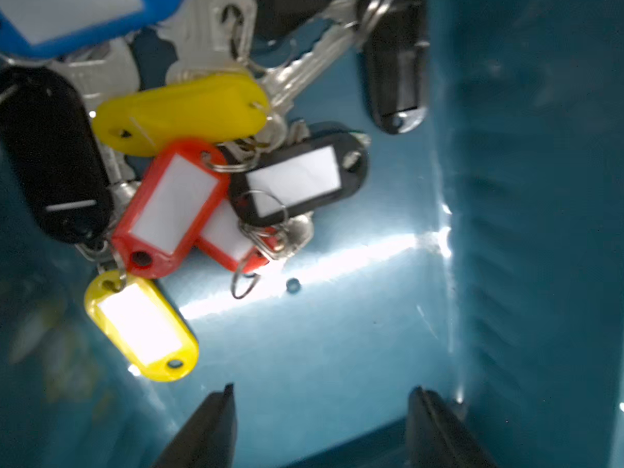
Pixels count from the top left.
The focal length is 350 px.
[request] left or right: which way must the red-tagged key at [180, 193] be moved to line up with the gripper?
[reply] Right.
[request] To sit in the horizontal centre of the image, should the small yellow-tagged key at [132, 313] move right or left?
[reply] Right.
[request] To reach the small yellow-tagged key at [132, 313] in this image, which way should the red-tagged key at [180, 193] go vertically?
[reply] Down.
